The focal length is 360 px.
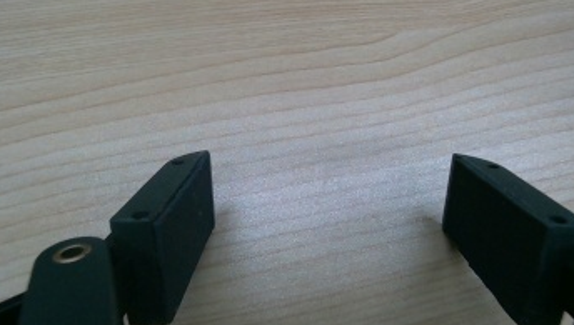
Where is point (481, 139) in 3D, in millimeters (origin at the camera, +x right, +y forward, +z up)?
(67, 123, 8)

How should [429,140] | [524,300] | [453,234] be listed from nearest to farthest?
1. [524,300]
2. [453,234]
3. [429,140]

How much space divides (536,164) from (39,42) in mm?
192

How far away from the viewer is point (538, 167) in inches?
4.64

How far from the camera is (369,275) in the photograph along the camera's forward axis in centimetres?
10.4

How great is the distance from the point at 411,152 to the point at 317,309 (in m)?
0.059

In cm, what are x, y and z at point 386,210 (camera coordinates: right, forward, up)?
(3.1, 11.2, -1.5)

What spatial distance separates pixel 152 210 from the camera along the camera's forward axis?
2.64 inches

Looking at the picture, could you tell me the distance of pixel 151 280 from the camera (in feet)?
0.222

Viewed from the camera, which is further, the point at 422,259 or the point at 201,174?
the point at 422,259

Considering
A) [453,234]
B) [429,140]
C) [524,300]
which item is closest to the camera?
[524,300]

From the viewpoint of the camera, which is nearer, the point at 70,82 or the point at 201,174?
the point at 201,174

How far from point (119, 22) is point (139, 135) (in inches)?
2.30

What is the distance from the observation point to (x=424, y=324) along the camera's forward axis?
0.098 metres

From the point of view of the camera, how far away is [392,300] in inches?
3.96

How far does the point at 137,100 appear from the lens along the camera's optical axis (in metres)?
0.133

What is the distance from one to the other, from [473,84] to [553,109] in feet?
0.096

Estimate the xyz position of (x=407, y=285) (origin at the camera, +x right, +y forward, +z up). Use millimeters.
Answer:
(34, 102, -35)

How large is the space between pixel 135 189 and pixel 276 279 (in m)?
0.053

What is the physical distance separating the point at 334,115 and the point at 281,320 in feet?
0.227

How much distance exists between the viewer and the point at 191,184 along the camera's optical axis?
0.259 ft

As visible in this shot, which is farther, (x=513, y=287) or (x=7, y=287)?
(x=7, y=287)

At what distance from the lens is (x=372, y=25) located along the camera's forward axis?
0.487ft
